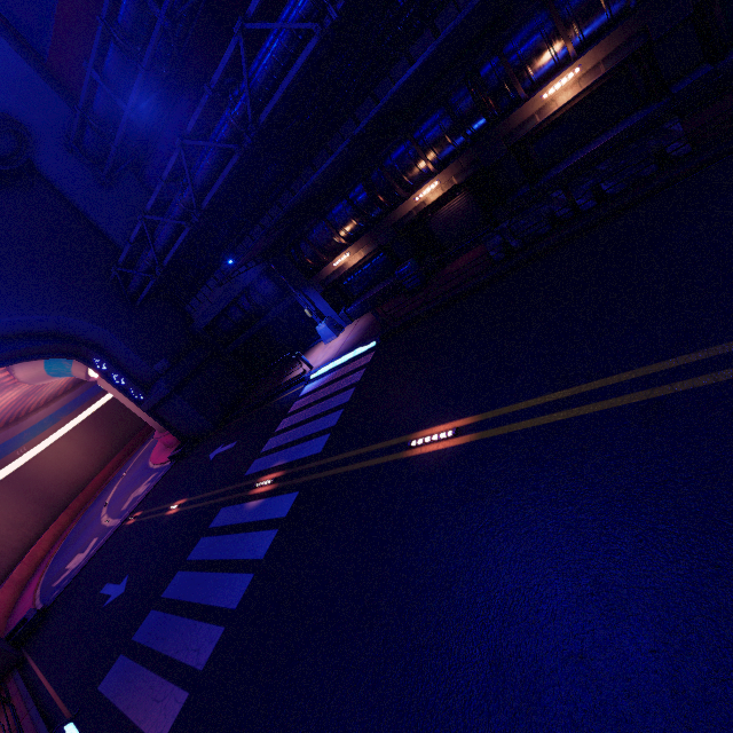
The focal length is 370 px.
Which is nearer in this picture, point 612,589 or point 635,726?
point 635,726

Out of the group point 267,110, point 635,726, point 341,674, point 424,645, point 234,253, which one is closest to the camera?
point 635,726

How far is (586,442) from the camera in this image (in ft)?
16.6

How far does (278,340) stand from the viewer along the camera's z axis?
902 inches

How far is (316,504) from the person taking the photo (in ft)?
28.2

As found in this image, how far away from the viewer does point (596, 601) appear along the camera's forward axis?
12.0 feet

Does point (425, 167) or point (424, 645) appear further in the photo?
point (425, 167)

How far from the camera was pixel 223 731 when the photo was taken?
5527 millimetres

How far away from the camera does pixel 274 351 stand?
78.4ft

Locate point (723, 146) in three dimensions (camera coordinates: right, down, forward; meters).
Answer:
(7.80, -4.82, 8.01)

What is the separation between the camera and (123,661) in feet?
30.2

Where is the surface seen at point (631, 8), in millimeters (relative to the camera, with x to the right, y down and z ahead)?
(7138, -9636, 9867)

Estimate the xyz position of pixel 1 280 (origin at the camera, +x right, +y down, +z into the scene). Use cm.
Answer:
(-1852, -439, 1861)

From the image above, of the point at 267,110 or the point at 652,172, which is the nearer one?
the point at 652,172

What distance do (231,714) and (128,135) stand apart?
85.2 feet

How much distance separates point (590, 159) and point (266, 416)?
1552cm

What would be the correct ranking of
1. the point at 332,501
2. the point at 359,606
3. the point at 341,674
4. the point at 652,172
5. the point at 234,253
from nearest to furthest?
1. the point at 341,674
2. the point at 359,606
3. the point at 332,501
4. the point at 652,172
5. the point at 234,253

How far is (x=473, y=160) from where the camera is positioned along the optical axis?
13078 mm

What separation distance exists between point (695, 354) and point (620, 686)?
412 centimetres

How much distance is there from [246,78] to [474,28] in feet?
24.4

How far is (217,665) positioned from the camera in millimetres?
6723

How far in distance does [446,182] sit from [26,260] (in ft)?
72.2

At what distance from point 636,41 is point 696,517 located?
1284 cm
